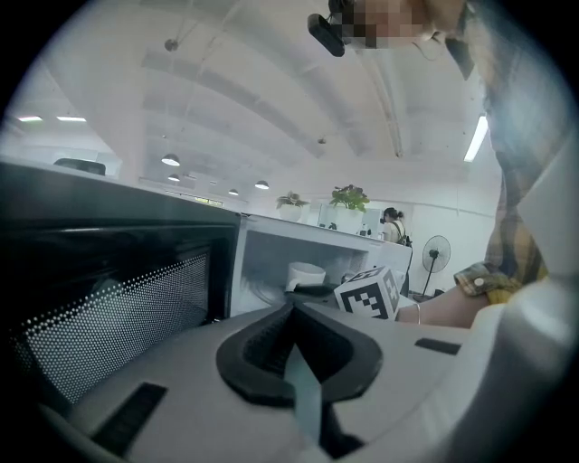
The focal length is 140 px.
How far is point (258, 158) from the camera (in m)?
4.479
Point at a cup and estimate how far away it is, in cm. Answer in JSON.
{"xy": [307, 274], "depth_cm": 30.9}
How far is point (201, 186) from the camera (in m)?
4.968
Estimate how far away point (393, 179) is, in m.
2.953
